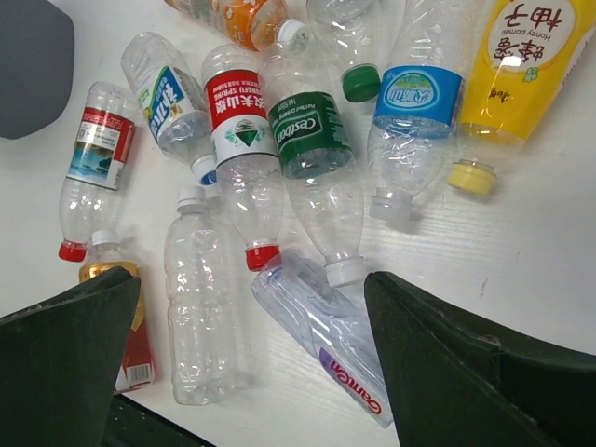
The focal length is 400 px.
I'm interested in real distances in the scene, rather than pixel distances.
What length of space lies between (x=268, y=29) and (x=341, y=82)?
0.100m

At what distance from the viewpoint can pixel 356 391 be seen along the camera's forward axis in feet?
0.988

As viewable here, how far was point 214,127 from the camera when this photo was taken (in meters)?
0.381

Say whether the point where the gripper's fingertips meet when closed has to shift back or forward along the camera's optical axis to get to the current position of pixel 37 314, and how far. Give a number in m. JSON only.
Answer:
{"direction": "back", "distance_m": 0.062}

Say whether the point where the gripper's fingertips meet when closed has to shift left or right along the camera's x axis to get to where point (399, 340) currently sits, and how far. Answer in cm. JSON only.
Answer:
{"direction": "right", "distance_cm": 4.6}

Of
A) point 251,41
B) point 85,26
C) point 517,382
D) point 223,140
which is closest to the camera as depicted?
point 517,382

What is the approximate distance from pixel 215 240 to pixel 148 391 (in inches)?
7.83

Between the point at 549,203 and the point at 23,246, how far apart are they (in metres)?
0.673

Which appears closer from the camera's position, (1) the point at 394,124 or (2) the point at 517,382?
(2) the point at 517,382

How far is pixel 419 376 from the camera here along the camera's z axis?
102 mm

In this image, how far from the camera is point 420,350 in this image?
10.2 cm

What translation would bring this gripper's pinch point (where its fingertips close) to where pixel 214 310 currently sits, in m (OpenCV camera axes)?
(-0.063, 0.066, 0.232)

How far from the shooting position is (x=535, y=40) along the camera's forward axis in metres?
0.279

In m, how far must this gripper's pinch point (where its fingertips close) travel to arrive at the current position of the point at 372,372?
0.188

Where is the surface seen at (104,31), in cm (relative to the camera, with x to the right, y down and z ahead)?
(-29.1, -29.0, 57.2)

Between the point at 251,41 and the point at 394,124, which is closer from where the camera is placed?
the point at 394,124

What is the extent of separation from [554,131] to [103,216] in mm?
475

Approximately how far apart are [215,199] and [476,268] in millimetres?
265

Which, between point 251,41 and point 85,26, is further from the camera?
point 85,26

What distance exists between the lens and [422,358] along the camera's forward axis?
10.0cm

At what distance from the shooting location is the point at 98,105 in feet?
1.516

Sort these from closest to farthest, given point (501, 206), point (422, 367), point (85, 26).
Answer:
point (422, 367) → point (501, 206) → point (85, 26)

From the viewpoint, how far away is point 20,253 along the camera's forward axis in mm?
588

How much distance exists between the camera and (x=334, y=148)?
1.121 ft

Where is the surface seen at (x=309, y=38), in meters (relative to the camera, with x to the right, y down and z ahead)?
(0.010, -0.171, 0.373)

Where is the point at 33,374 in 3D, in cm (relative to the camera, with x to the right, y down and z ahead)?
(-5.3, 3.0, 7.5)

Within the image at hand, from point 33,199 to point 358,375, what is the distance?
56.4 centimetres
